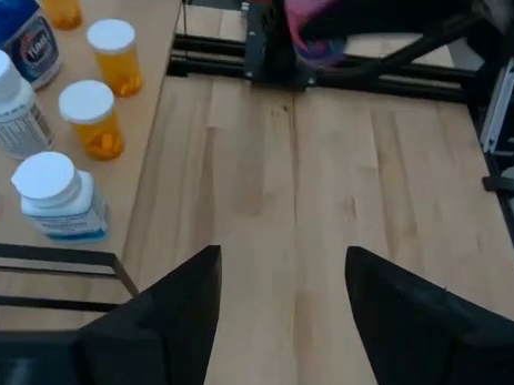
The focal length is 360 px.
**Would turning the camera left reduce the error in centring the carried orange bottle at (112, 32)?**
yes

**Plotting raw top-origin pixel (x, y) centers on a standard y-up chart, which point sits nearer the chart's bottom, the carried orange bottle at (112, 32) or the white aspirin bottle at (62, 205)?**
the carried orange bottle

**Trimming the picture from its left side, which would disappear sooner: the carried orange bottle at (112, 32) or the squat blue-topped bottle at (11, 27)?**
the squat blue-topped bottle

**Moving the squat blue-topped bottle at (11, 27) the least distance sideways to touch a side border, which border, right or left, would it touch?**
left

